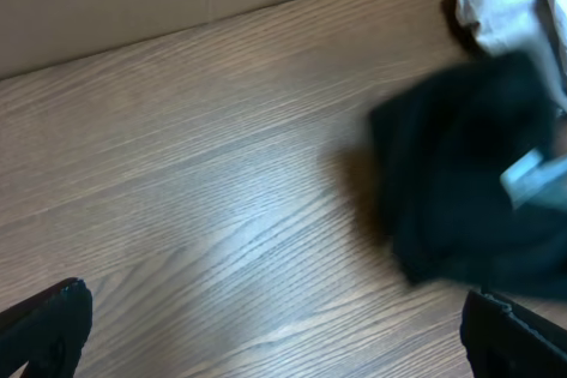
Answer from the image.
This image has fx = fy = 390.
Input: does the dark cloth at column 460, row 126 fall within 4.6 inches of gripper tips
Output: no
